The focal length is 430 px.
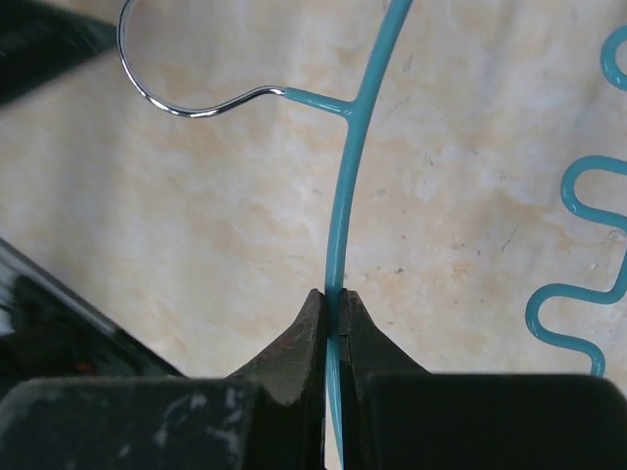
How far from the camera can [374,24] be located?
0.859ft

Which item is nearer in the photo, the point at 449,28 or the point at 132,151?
the point at 449,28

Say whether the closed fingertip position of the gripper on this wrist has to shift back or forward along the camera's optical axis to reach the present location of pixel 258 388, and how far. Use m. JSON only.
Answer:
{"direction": "back", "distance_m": 0.112}

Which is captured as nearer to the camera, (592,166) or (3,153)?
(592,166)

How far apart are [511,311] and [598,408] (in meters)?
0.243

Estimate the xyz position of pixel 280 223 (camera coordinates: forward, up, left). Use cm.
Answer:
(32.1, 0.8, 2.4)

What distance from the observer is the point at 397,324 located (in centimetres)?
28.7

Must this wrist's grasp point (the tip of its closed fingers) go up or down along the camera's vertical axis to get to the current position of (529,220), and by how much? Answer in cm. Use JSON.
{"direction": "up", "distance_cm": 3.0}

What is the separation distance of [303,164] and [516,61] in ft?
0.492

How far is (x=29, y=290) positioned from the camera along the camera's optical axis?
48.3 centimetres

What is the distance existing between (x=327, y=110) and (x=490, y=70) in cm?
10.4

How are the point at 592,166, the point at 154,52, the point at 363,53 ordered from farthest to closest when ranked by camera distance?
the point at 154,52 > the point at 363,53 > the point at 592,166

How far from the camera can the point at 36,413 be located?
0.033 meters

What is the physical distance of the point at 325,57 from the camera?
0.282 meters

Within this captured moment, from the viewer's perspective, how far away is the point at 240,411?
0.107 ft

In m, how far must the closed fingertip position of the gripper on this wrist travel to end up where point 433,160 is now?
0.145

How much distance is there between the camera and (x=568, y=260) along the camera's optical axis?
0.230m

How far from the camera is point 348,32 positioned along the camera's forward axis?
27.1cm

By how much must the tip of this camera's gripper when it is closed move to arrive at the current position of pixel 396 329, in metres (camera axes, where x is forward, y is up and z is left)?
(0.140, -0.044, -0.048)

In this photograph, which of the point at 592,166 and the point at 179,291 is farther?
the point at 179,291

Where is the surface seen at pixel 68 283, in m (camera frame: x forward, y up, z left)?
(0.463, -0.051, 0.255)

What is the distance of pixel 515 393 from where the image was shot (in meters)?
0.032

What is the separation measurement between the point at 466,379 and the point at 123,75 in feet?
1.347

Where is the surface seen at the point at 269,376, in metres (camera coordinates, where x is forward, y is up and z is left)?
(0.076, -0.025, 0.008)

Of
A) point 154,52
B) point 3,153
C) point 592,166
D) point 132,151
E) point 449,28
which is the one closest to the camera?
point 592,166

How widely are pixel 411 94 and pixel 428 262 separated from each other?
0.107 meters

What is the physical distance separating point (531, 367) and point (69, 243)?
439mm
